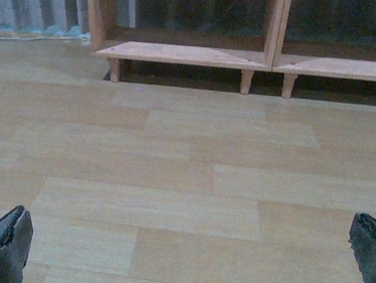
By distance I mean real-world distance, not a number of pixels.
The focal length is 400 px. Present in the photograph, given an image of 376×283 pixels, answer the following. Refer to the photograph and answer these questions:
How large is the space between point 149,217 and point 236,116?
50.9cm

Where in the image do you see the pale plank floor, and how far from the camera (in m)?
[165, 154], 1.039 m

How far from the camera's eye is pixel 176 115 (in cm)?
121.4

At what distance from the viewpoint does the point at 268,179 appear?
0.987 m

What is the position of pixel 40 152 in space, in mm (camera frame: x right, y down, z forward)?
(-380, 29, 1006)

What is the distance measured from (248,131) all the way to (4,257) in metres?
1.101

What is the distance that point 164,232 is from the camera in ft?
2.670

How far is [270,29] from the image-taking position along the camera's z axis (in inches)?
53.05

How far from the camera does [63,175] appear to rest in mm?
934

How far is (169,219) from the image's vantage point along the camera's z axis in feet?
2.771

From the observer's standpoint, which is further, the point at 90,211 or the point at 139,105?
the point at 139,105

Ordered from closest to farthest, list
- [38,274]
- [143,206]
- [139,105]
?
[38,274], [143,206], [139,105]

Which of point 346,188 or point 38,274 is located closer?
point 38,274

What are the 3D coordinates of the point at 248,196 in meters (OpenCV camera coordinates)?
(0.136, 0.125, 0.925)

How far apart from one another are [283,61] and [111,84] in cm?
60.8

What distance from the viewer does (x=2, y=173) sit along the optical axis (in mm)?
925

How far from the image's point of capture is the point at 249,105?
4.276 ft

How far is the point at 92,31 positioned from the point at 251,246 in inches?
36.78
